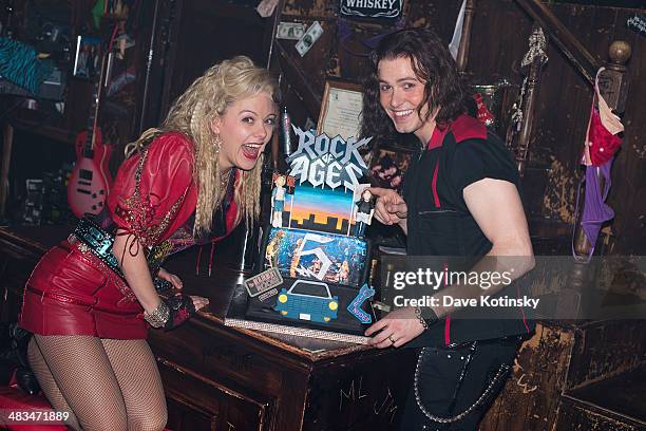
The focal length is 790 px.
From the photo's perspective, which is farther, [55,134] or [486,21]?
[55,134]

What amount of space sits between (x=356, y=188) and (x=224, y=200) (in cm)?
53

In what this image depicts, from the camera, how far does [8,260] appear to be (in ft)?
11.8

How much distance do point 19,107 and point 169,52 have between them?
1787 millimetres

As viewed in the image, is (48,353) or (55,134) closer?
(48,353)

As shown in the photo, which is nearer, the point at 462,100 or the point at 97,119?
the point at 462,100

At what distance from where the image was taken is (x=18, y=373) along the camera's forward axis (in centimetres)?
331

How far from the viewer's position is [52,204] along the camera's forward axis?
19.6ft

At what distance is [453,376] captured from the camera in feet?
8.34

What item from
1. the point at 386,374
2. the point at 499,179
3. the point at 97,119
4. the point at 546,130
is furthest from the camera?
the point at 97,119

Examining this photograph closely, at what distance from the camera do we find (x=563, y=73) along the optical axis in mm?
4727

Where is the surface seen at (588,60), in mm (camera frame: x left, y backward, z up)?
(-1326, -3926, 772)

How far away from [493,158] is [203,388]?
1424 mm

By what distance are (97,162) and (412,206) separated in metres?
3.53

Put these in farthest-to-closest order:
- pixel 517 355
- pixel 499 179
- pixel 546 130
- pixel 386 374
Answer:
pixel 546 130
pixel 517 355
pixel 386 374
pixel 499 179

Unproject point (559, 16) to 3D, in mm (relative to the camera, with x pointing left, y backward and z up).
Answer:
(-1414, -4691, 1187)

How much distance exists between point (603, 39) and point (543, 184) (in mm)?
903

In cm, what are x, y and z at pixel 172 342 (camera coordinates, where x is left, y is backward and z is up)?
(60, -312, -51)

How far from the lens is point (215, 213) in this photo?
3.05m

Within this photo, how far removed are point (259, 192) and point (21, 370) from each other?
1253mm

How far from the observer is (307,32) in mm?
5426

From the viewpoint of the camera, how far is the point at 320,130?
4676mm

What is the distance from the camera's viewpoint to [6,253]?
3.59 metres
